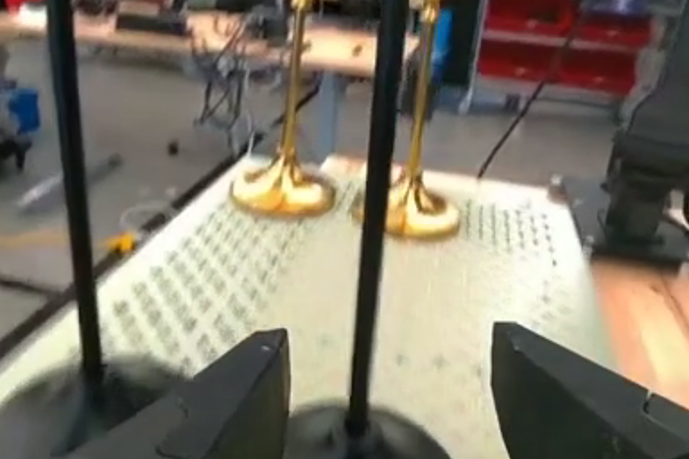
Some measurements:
Input: If both were the same real size, which would look bigger in the photo: the gold candlestick near column 279, row 190 or the dark bar near column 379, row 173?
Output: the dark bar
Input: Suppose the gold candlestick near column 279, row 190 is slid to the left in the camera's view while the gripper stays still. Relative to the gripper, is the gold candlestick near column 279, row 190 moving toward it or away from it?
Output: away from it
